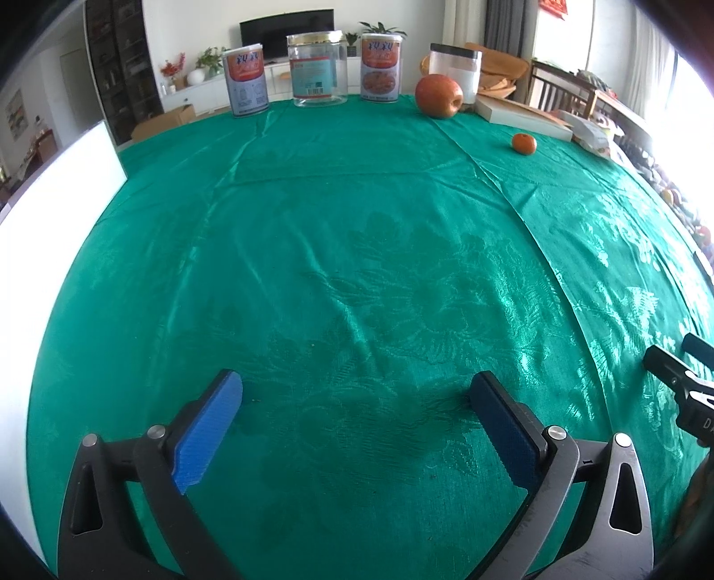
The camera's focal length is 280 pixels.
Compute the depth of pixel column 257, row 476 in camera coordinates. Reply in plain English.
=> The camera is 8.8cm from pixel column 257, row 476.
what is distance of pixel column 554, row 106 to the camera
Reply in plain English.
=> It's roughly 127.3cm from the lens.
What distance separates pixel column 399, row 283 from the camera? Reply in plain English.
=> Around 14.4cm.
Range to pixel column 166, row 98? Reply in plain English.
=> Pixel column 166, row 98 sits about 166.3cm away.
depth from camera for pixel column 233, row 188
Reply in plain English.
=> About 20.5cm.
